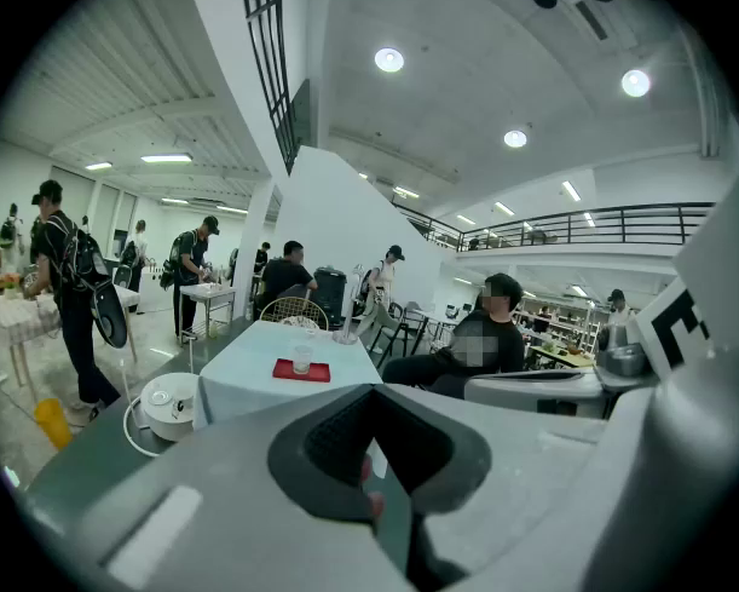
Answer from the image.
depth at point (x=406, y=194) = 5824mm
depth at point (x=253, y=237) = 2535mm
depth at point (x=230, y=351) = 580mm
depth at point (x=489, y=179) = 4186mm
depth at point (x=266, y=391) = 451mm
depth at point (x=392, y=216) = 3823mm
